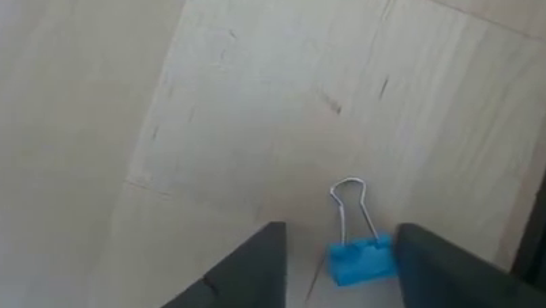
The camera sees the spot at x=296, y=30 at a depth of 4.1 in.
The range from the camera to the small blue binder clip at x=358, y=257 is 4.1 in.
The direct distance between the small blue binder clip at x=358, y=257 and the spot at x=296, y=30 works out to 2.2 in.
